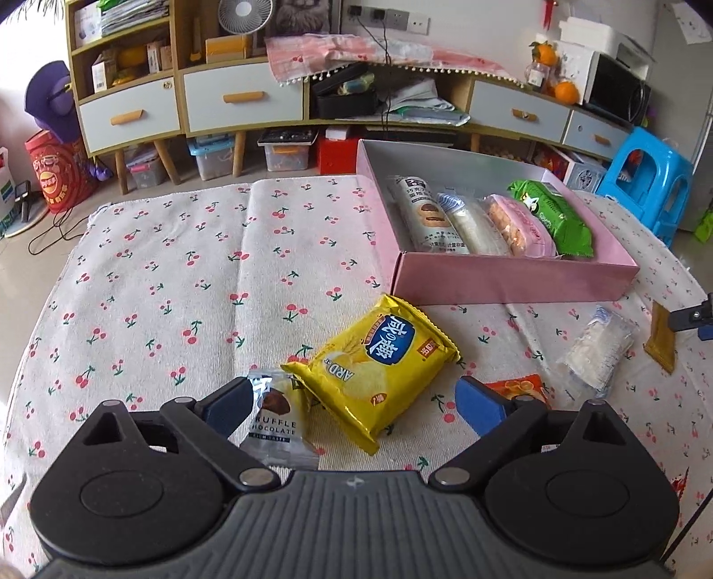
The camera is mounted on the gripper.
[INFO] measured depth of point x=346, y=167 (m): 1.020
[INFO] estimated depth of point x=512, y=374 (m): 0.188
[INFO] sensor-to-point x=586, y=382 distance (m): 0.177
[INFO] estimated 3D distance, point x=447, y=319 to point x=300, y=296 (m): 0.100
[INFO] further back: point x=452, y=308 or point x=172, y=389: point x=452, y=308
